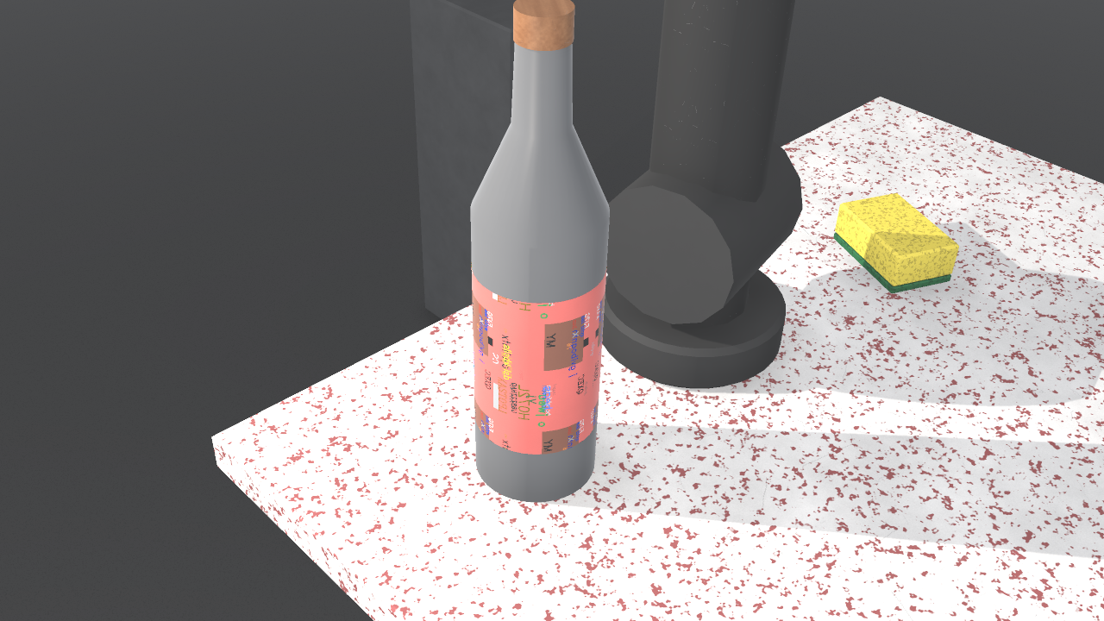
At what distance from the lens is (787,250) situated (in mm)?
949

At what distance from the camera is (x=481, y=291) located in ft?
2.100

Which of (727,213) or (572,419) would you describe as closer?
(572,419)

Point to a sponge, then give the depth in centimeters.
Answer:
[895, 242], 89.8 centimeters

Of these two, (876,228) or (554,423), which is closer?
(554,423)

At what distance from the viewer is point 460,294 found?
229.6 centimetres

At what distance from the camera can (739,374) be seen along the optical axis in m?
0.800

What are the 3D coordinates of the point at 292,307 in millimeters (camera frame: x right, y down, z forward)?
(-538, -6, 2417)

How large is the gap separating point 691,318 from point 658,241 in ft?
0.189

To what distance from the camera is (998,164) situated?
3.531 feet

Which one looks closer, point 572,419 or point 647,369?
point 572,419

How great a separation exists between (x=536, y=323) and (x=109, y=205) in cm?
234.5

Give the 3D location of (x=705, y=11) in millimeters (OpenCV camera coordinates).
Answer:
(89, -173, 673)

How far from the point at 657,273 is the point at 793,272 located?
0.646 feet

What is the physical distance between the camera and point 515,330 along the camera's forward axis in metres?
0.638

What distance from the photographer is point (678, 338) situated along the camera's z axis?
2.599 feet

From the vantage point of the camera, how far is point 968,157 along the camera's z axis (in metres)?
1.086

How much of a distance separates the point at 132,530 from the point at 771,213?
1470 mm
